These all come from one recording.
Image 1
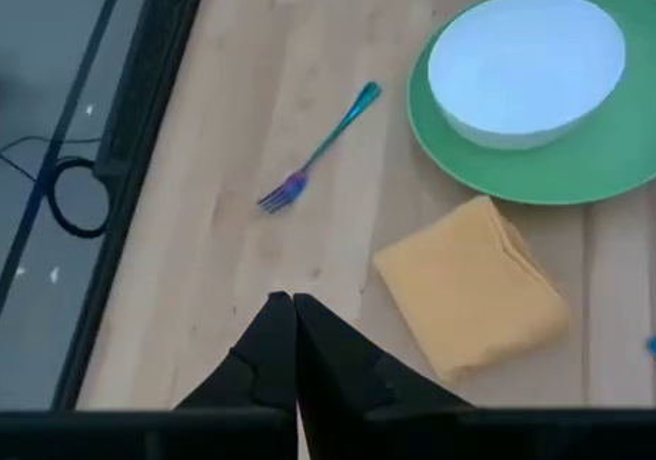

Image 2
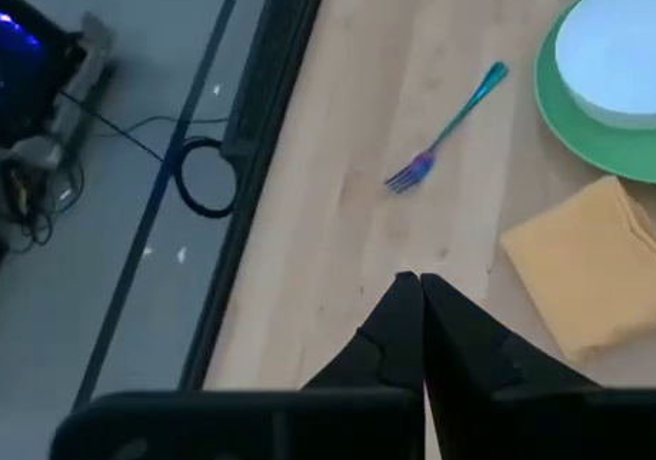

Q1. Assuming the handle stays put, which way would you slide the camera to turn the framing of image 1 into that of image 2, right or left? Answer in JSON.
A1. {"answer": "left"}

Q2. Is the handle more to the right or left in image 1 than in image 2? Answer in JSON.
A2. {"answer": "left"}

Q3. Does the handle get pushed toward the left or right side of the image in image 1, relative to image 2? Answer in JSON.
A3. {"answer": "left"}

